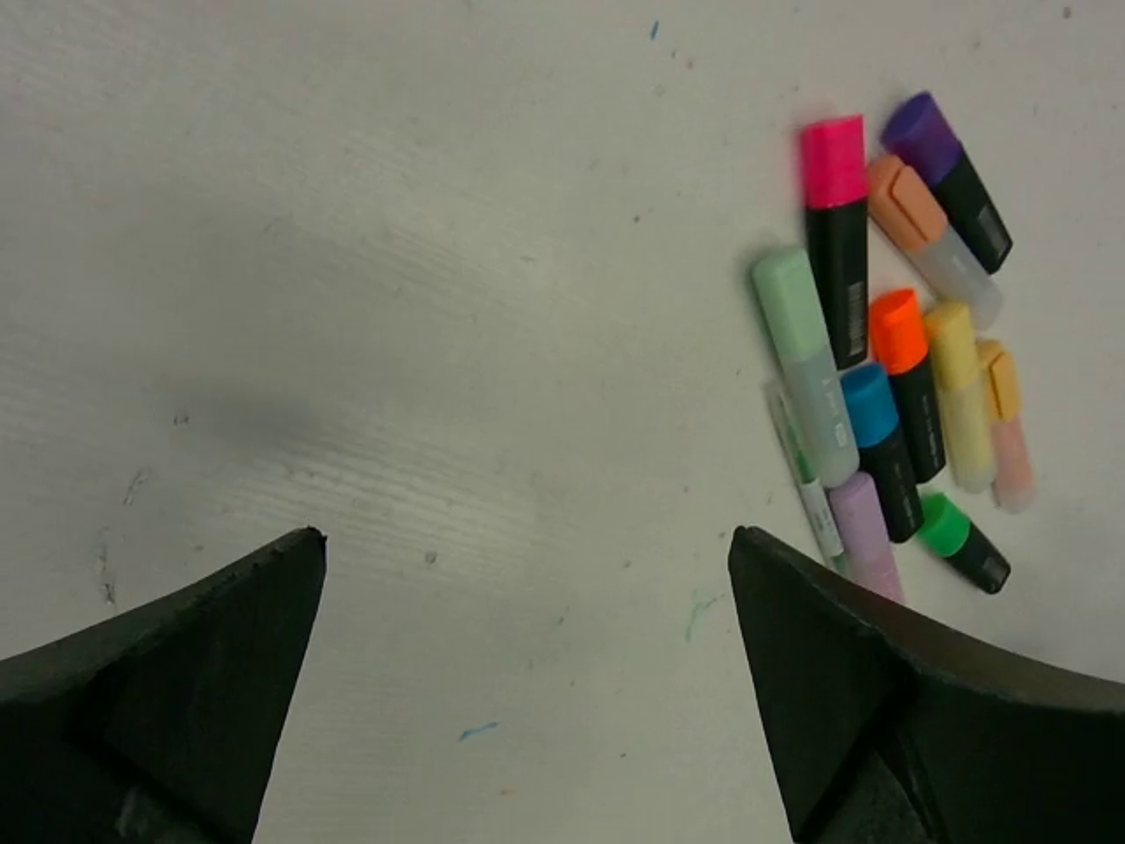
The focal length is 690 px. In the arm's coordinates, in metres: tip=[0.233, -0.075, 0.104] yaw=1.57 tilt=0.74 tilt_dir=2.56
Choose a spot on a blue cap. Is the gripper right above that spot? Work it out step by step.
Blue cap: pixel (869, 396)
Where the gripper would land: (417, 436)
Error right in the picture ≈ 0.203 m
Error up in the picture ≈ -0.001 m
Picture right, in the arm's axes = (cos(yaw), sin(yaw)) = (cos(1.57), sin(1.57)) = (0.001, 1.000)
Picture up, in the arm's axes = (-sin(yaw), cos(yaw)) = (-1.000, 0.001)
Move = error right · picture right + error up · picture up = 0.203 · (0.001, 1.000) + (-0.001) · (-1.000, 0.001) = (0.001, 0.203) m
Goal = tip + move = (0.233, -0.075) + (0.001, 0.203) = (0.234, 0.128) m
Length of the move = √(0.001² + 0.203²) = 0.203 m
Lined up (within 0.02 m)? 0.203 ≥ 0.02, so no
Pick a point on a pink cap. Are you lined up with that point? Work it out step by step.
Pink cap: pixel (834, 162)
Where the gripper would land: (417, 436)
Error right in the picture ≈ 0.166 m
Error up in the picture ≈ 0.097 m
Picture right, in the arm's axes = (cos(yaw), sin(yaw)) = (cos(1.57), sin(1.57)) = (0.001, 1.000)
Picture up, in the arm's axes = (-sin(yaw), cos(yaw)) = (-1.000, 0.001)
Move = error right · picture right + error up · picture up = 0.166 · (0.001, 1.000) + 0.097 · (-1.000, 0.001) = (-0.097, 0.166) m
Goal = tip + move = (0.233, -0.075) + (-0.097, 0.166) = (0.136, 0.091) m
Length of the move = √((-0.097)² + 0.166²) = 0.192 m
Lined up (within 0.02 m)? 0.192 ≥ 0.02, so no
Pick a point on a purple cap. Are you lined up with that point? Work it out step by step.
Purple cap: pixel (920, 136)
Where the gripper would land: (417, 436)
Error right in the picture ≈ 0.216 m
Error up in the picture ≈ 0.111 m
Picture right, in the arm's axes = (cos(yaw), sin(yaw)) = (cos(1.57), sin(1.57)) = (0.001, 1.000)
Picture up, in the arm's axes = (-sin(yaw), cos(yaw)) = (-1.000, 0.001)
Move = error right · picture right + error up · picture up = 0.216 · (0.001, 1.000) + 0.111 · (-1.000, 0.001) = (-0.111, 0.216) m
Goal = tip + move = (0.233, -0.075) + (-0.111, 0.216) = (0.122, 0.141) m
Length of the move = √((-0.111)² + 0.216²) = 0.243 m
Lined up (within 0.02 m)? 0.243 ≥ 0.02, so no
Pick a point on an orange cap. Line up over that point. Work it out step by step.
Orange cap: pixel (900, 343)
Where the gripper would land: (417, 436)
Error right in the picture ≈ 0.221 m
Error up in the picture ≈ 0.022 m
Picture right, in the arm's axes = (cos(yaw), sin(yaw)) = (cos(1.57), sin(1.57)) = (0.001, 1.000)
Picture up, in the arm's axes = (-sin(yaw), cos(yaw)) = (-1.000, 0.001)
Move = error right · picture right + error up · picture up = 0.221 · (0.001, 1.000) + 0.022 · (-1.000, 0.001) = (-0.022, 0.221) m
Goal = tip + move = (0.233, -0.075) + (-0.022, 0.221) = (0.211, 0.146) m
Length of the move = √((-0.022)² + 0.221²) = 0.222 m
Lined up before moving (within 0.02 m)? 0.222 ≥ 0.02, so no
